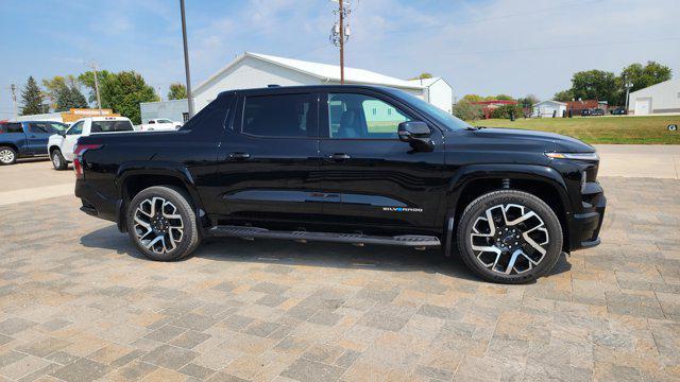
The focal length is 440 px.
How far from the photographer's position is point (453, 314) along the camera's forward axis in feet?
10.5

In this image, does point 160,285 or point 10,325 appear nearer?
point 10,325

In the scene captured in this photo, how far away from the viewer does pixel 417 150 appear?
3.77 m

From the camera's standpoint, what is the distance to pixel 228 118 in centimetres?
441

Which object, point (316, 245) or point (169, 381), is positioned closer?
point (169, 381)

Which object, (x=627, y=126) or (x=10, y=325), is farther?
(x=627, y=126)

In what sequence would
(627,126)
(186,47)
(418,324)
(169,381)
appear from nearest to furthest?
1. (169,381)
2. (418,324)
3. (186,47)
4. (627,126)

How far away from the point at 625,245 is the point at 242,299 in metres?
4.05

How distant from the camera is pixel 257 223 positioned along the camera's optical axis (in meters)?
4.34

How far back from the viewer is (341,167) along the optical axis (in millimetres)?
3908

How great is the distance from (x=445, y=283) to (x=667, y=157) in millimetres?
12720

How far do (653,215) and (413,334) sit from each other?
4.90m

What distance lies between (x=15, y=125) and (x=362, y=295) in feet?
67.1

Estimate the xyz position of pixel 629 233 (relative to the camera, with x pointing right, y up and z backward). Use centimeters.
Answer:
(341, -51, -516)

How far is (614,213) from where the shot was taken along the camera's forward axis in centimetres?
617

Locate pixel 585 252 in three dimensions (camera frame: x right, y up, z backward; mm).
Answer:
(2568, -638, -4578)

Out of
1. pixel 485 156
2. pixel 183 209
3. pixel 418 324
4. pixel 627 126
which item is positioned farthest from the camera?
pixel 627 126

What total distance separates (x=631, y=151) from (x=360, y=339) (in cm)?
1616

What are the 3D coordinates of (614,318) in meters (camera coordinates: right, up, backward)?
(1.92, -0.89, -3.06)

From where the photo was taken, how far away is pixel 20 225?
6637 mm

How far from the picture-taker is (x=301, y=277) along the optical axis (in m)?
4.04

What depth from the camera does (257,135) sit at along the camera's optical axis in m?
4.27

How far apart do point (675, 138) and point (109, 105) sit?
6905 centimetres
